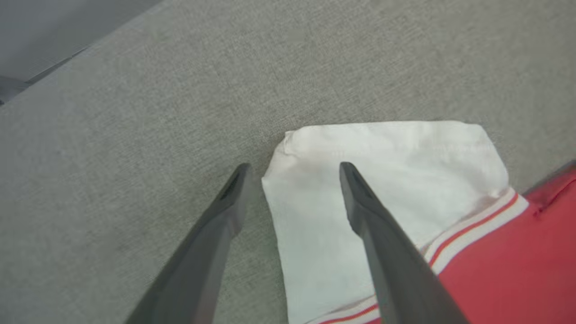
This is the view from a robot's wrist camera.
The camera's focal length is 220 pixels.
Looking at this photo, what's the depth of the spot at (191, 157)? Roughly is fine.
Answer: approximately 124 mm
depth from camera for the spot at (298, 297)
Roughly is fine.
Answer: approximately 130 mm
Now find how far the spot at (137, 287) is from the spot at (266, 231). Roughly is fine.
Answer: approximately 84 mm
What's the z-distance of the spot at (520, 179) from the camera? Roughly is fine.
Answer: approximately 131 mm
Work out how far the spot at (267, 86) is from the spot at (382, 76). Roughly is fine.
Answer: approximately 66 mm
